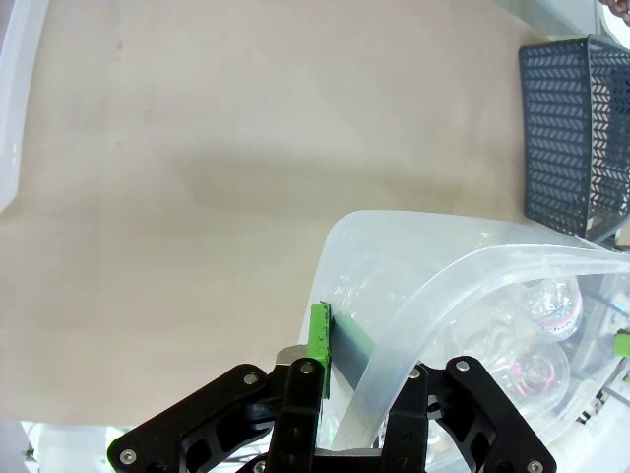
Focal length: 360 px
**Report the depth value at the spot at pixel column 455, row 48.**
38 centimeters

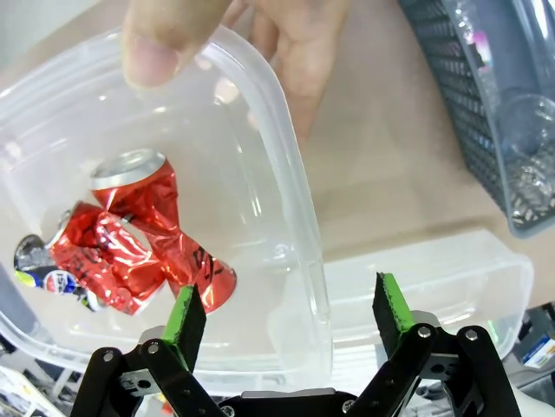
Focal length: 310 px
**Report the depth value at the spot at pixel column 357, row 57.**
29 centimeters

